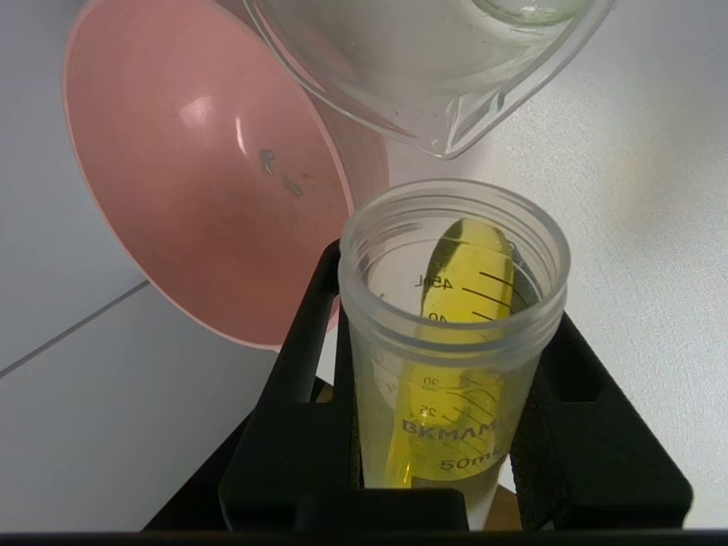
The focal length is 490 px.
Of the two, pixel (300, 428) and pixel (623, 353), which one is farther back?
Answer: Pixel (623, 353)
Which sits further from the lens, pixel (145, 93) or pixel (684, 236)?
Answer: Pixel (145, 93)
Please estimate how far pixel (684, 236) lies from pixel (255, 336). Round it. Say it as you would aloud.
Answer: Nineteen centimetres
Tell me the distance from the viewpoint to pixel (211, 54). Round it. Say it as you would aloud.
Answer: Twenty-two centimetres
Let me know the depth of pixel (255, 336). Round it. Say it as you would aloud.
Answer: Twenty-three centimetres
